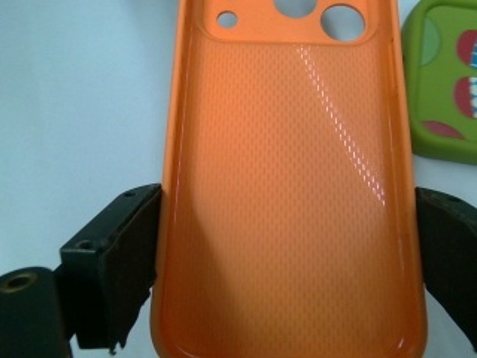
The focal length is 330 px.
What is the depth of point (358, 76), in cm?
10.2
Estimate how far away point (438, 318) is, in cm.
11.5
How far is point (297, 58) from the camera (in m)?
0.103
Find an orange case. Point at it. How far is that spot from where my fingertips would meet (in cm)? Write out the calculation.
Where the fingertips would meet: pixel (278, 197), depth ≈ 11.2 cm
Orange case: pixel (289, 279), depth ≈ 8.5 cm
Ahead = object depth − fingertip depth = 8.5 − 11.2 = -2.7 cm
Right of the fingertips ≈ 0.1 cm
Down from the fingertips ≈ 2.0 cm
Distance = √(ahead² + right² + down²) = √((-2.7)² + 0.1² + 2.0²) = 3.4 cm
